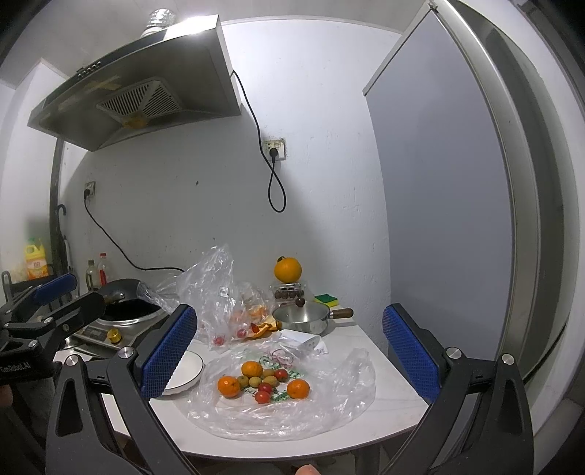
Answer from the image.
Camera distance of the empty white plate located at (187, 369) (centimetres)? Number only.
42.3
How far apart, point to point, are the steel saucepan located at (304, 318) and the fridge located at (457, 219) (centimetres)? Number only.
47.9
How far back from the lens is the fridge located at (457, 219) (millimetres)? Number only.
382
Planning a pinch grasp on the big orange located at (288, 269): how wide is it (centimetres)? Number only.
10.1
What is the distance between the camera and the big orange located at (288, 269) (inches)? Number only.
30.0
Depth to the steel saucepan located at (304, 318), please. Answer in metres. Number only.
0.620
